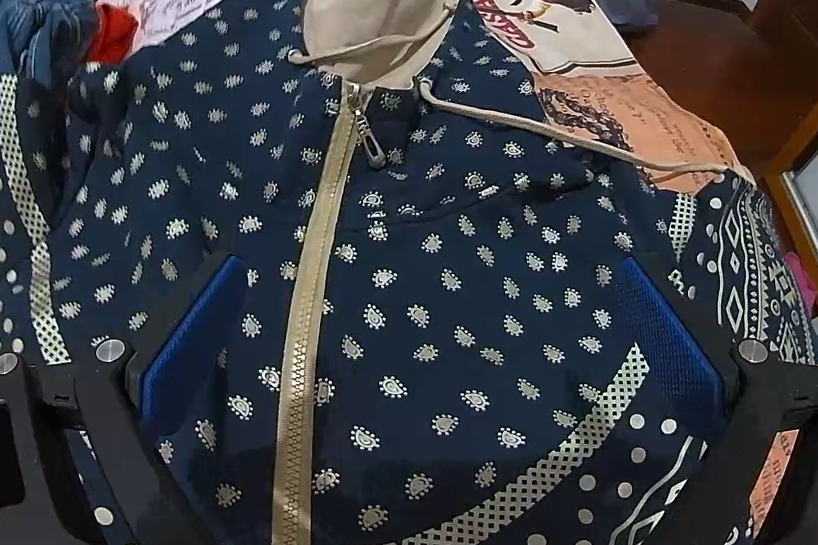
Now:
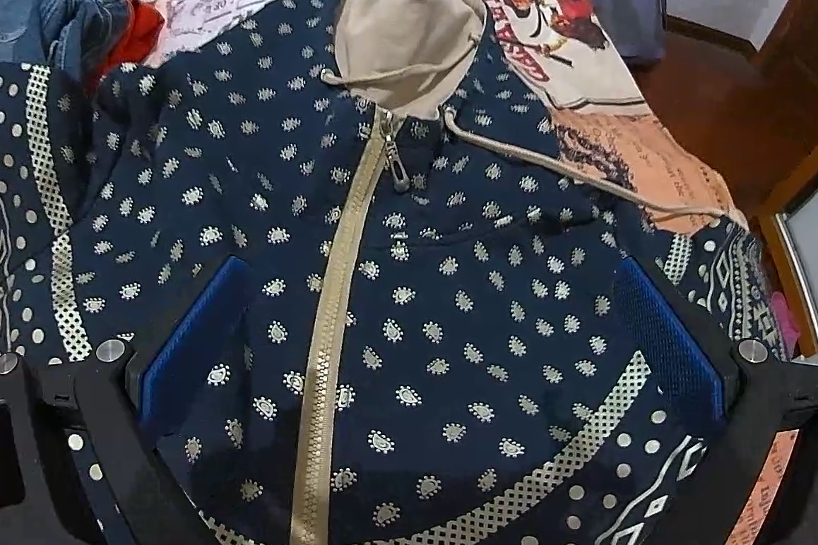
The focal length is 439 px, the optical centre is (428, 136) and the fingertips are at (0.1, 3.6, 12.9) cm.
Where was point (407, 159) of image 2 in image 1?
[380, 133]
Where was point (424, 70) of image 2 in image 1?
[395, 41]
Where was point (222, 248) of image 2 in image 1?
[190, 240]
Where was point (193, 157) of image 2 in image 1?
[160, 150]
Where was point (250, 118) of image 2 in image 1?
[217, 107]
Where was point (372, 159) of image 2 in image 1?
[343, 136]
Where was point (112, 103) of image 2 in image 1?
[80, 105]
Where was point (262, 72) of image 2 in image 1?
[229, 59]
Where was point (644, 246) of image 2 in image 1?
[645, 208]
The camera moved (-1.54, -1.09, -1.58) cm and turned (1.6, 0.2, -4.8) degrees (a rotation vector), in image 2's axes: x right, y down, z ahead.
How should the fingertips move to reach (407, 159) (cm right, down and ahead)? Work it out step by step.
In image 1: (380, 133)
Lens distortion: small
Without the rotation = (380, 133) rotated by (-1.6, -0.2, 4.8) degrees = (378, 141)
Parallax in x = 378 - 407 = -29 px
Pixels from centre = 378 - 428 = -50 px
Depth = (focal length * move right - pixels from centre * move ahead) / parallax = (439 * (-1.54) - (-50) * (-1.58)) / (-29) = (-676.06 - 79) / (-29) = -755.06 / (-29) = 26.0 cm
Right of the camera = (x - centre x) * depth / focal length = (407 - 428) * 26.0 / 439 = -1.2 cm
Down from the camera = (y - centre y) * depth / focal length = (159 - 136) * 26.0 / 439 = 1.4 cm
From the fingertips = (right, down, depth) - fingertips = (-1.2, 1.4, 26.0) - (0.1, 3.6, 12.9) = (-1.3, -2.2, 13.1) cm
Between the fingers? no
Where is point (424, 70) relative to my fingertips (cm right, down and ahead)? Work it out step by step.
In image 1: (395, 41)
Lens distortion: small
Without the rotation = (395, 41) rotated by (-1.6, -0.2, 4.8) degrees = (401, 51)
Parallax in x = 401 - 424 = -23 px
Pixels from centre = 401 - 428 = -27 px
Depth = (focal length * move right - pixels from centre * move ahead) / parallax = (439 * (-1.54) - (-27) * (-1.58)) / (-23) = (-676.06 - 42.66) / (-23) = -718.72 / (-23) = 31.2 cm
Right of the camera = (x - centre x) * depth / focal length = (424 - 428) * 31.2 / 439 = -0.3 cm
Down from the camera = (y - centre y) * depth / focal length = (70 - 136) * 31.2 / 439 = -4.7 cm
From the fingertips = (right, down, depth) - fingertips = (-0.3, -4.7, 31.2) - (0.1, 3.6, 12.9) = (-0.4, -8.3, 18.3) cm
Between the fingers? no
